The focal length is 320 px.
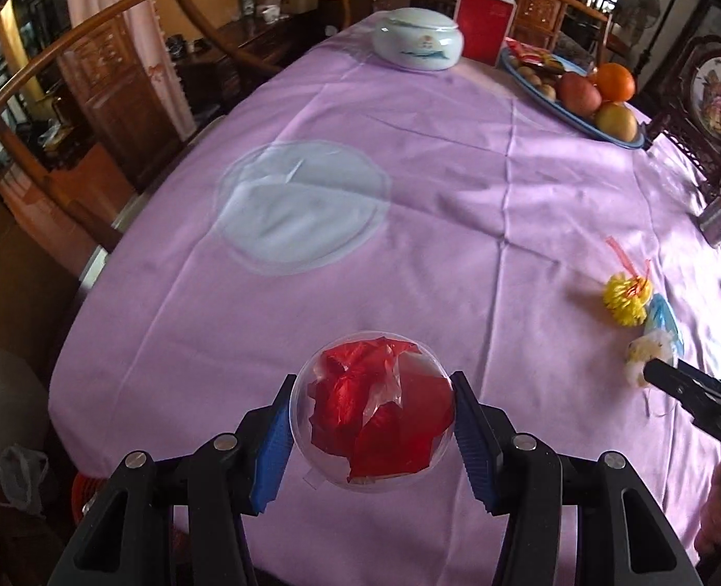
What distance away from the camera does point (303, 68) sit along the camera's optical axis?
361mm

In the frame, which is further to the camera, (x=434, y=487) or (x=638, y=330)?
(x=638, y=330)

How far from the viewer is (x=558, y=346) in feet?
0.696

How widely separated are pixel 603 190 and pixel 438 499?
385 millimetres

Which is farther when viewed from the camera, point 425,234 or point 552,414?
point 425,234

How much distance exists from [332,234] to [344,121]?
15.4cm

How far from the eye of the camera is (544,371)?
204 millimetres

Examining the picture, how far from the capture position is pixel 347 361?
3.96 inches

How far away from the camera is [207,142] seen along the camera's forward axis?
286mm

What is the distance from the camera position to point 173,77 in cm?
115.5

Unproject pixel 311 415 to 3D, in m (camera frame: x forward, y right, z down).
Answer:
(0.094, -0.016, 0.038)

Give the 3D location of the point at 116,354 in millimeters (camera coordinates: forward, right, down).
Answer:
(189, -188, 46)

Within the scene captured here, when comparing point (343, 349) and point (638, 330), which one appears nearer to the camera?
point (343, 349)

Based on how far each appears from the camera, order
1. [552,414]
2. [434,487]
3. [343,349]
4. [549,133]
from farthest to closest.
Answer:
1. [549,133]
2. [552,414]
3. [434,487]
4. [343,349]

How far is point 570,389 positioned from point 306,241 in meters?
0.236

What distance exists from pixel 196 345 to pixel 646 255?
18.15 inches

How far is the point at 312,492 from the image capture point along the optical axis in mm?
165

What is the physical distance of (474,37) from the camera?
0.386 metres

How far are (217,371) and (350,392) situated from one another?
0.463 ft

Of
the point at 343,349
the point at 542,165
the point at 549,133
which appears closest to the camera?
the point at 343,349

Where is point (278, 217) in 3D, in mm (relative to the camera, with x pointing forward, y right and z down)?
(252, -68, -62)

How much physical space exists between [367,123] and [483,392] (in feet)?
0.933

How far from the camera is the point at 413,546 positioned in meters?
0.149
